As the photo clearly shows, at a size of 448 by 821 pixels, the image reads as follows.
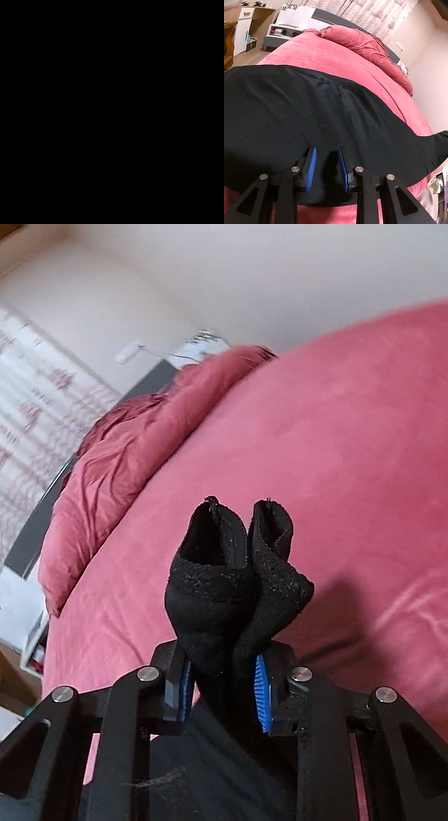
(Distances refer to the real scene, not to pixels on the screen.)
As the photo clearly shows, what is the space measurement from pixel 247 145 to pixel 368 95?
250mm

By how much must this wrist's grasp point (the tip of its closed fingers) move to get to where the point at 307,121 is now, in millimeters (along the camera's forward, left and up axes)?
(7, 25, 32)

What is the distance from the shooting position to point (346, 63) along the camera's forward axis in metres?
0.461

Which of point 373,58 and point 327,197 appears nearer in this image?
point 327,197

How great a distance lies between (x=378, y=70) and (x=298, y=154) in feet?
3.327

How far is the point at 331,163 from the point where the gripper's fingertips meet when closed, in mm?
22

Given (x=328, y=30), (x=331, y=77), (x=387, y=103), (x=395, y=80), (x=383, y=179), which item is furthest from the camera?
(x=395, y=80)

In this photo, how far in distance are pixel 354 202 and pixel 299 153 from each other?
9.6 cm

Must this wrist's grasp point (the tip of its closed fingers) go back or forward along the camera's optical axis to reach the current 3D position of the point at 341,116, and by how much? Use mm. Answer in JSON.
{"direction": "forward", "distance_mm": 41}

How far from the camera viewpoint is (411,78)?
1.918m

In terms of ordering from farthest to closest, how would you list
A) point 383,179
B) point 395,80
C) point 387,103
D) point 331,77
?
point 395,80 → point 387,103 → point 331,77 → point 383,179

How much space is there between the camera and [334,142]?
136 mm

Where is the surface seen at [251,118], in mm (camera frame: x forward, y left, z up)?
(92, 95, -6)

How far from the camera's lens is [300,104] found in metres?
0.141

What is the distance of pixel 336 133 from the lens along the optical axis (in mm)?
147

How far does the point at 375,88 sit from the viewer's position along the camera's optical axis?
0.420 metres

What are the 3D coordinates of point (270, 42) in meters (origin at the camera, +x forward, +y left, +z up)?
(1.040, 0.884, 1.019)

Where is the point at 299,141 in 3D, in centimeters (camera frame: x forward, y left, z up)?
(11.1, 4.1, -3.3)

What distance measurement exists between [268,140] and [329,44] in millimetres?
760

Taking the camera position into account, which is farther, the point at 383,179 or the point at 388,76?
the point at 388,76

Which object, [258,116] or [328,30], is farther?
[328,30]

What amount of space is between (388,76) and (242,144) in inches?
48.77

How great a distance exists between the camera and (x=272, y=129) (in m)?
0.101

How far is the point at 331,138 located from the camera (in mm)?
138

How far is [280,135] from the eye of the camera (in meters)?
0.103

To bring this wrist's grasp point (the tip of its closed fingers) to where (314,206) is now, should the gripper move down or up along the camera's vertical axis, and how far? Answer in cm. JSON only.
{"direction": "down", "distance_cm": 5.7}

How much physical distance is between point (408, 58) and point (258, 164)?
2821 millimetres
